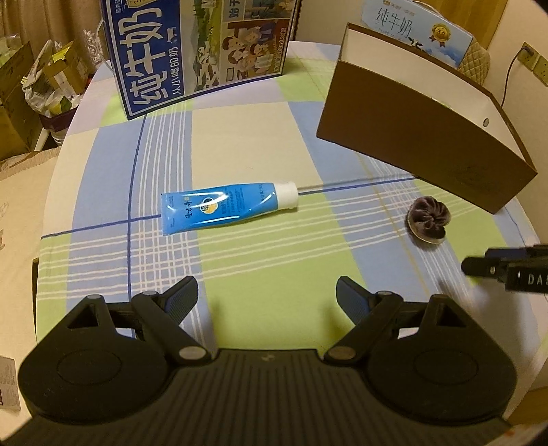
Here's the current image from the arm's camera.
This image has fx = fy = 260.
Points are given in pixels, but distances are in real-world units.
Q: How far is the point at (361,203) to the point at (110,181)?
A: 301 mm
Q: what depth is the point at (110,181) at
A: 263 mm
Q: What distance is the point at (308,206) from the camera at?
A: 277 mm
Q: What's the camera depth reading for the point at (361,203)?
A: 288 mm
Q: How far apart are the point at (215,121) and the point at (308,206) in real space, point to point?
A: 176 mm
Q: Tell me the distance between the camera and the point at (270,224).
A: 260 mm
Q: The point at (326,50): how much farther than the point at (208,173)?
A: 242 mm
